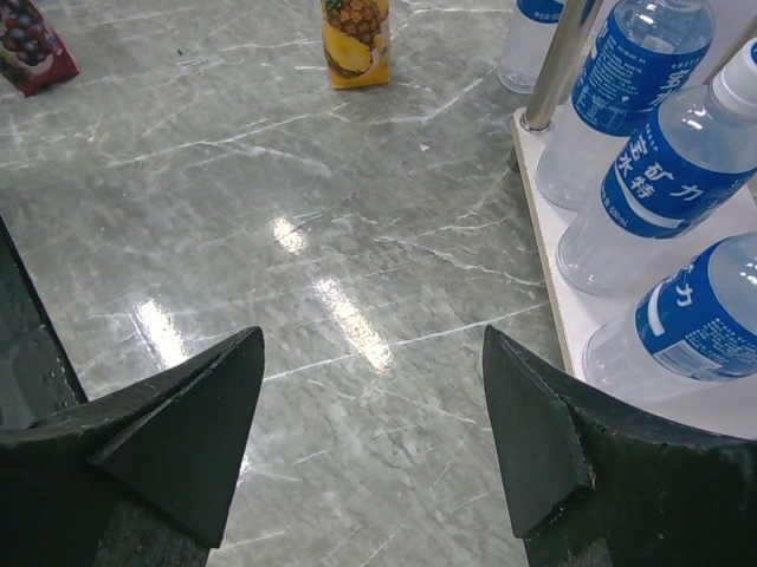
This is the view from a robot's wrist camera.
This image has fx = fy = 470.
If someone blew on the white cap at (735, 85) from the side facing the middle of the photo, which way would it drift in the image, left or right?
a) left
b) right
b) right
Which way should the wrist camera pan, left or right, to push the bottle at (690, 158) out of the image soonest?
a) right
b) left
b) left
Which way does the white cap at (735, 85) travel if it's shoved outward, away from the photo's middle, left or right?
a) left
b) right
b) right
